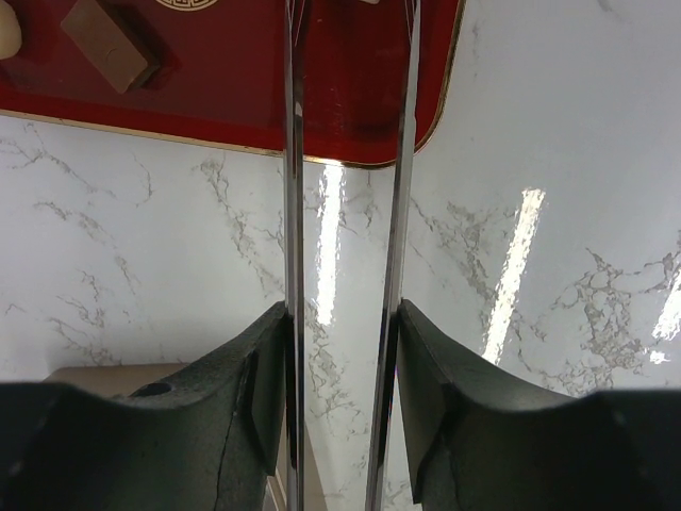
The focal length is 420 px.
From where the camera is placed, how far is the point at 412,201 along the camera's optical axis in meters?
0.206

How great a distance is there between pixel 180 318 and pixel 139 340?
1.43 inches

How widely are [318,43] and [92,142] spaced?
0.131 meters

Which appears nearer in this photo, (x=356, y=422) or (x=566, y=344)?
(x=566, y=344)

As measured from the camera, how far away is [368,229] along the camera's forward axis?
215 millimetres

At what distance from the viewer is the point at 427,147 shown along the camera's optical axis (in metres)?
0.195

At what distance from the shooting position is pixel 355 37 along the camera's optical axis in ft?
0.588

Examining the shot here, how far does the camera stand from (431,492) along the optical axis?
8.3 centimetres

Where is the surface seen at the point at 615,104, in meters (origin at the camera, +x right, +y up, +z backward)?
(0.115, 0.065, -0.177)

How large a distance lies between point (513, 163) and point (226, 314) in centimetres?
17.7

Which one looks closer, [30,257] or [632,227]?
[632,227]

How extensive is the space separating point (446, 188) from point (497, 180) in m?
0.024

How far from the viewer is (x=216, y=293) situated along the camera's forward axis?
0.799 feet

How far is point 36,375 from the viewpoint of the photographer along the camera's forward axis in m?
0.292

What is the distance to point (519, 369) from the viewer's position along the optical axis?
0.772ft

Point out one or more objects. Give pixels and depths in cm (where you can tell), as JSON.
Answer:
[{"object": "gold emblem", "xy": [186, 4]}, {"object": "tray", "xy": [351, 96], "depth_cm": 18.9}]

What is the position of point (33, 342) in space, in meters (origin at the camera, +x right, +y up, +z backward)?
(-0.213, -0.058, -0.280)
